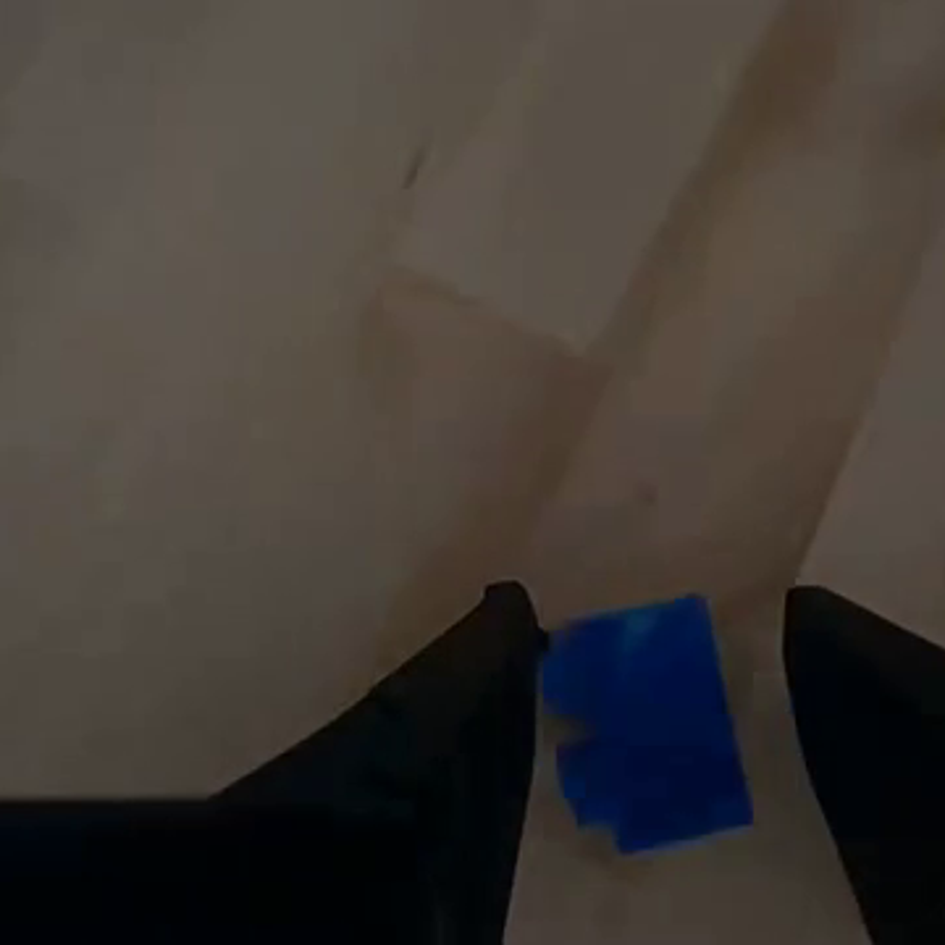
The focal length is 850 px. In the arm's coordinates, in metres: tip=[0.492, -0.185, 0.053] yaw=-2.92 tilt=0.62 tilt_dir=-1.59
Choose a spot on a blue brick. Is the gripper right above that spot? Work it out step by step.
Blue brick: at (647, 723)
Going straight down, the gripper lands at: (649, 634)
Gap right in the image ≈ 0.000 m
Gap up in the image ≈ -0.012 m
Image right, in the arm's axes = (cos(yaw), sin(yaw)) = (cos(-2.92), sin(-2.92)) = (-0.976, -0.220)
Image up, in the arm's axes = (-sin(yaw), cos(yaw)) = (0.220, -0.976)
Move = gap right × image right + gap up × image up = 0.000 × (-0.976, -0.220) + (-0.012) × (0.220, -0.976) = (-0.003, 0.012) m
Target = tip + move = (0.492, -0.185) + (-0.003, 0.012) = (0.489, -0.173) m
Length of the move = √((-0.003)² + 0.012²) = 0.012 m
Lined up (within 0.02 m)? 0.012 < 0.02, so yes
